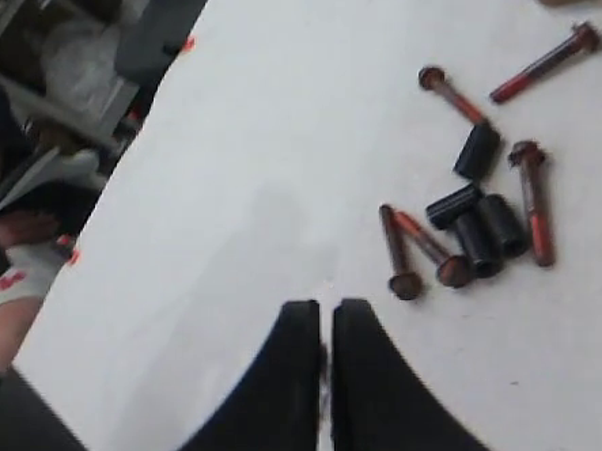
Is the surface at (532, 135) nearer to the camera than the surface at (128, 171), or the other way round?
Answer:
It looks like the surface at (532, 135) is nearer.
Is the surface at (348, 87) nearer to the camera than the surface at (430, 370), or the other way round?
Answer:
It looks like the surface at (430, 370) is nearer.
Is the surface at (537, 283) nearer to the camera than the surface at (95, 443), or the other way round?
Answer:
It looks like the surface at (537, 283) is nearer.
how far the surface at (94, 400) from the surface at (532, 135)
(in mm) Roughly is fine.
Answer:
~450mm
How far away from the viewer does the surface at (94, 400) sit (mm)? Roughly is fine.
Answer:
624mm or so.
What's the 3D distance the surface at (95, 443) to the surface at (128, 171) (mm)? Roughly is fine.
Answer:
That's roughly 317mm.
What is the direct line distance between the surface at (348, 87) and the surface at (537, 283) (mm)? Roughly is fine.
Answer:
Best guess: 257mm.
